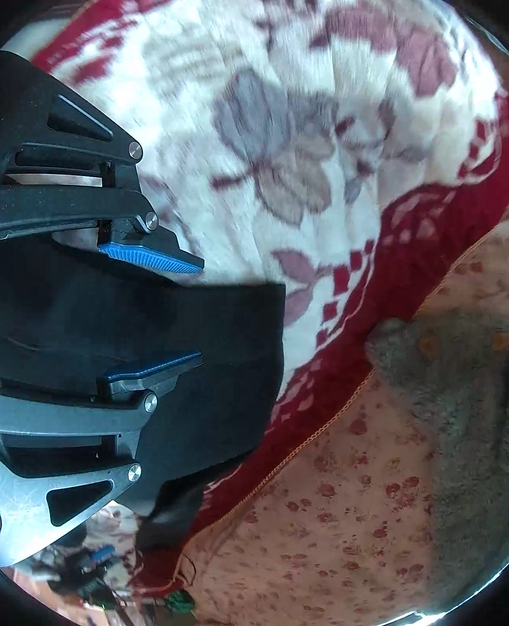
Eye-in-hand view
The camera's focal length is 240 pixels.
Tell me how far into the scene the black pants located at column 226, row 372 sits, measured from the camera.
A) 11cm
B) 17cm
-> B) 17cm
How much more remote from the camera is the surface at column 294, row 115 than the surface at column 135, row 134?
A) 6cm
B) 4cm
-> B) 4cm
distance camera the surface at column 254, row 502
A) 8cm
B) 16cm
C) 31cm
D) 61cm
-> C) 31cm
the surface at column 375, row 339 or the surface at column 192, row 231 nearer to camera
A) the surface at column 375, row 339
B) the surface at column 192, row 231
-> B) the surface at column 192, row 231
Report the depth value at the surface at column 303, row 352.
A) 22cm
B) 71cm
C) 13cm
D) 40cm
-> A) 22cm
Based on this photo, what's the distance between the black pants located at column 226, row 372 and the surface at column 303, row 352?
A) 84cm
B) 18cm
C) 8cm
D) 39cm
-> C) 8cm
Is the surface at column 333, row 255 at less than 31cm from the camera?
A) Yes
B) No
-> A) Yes
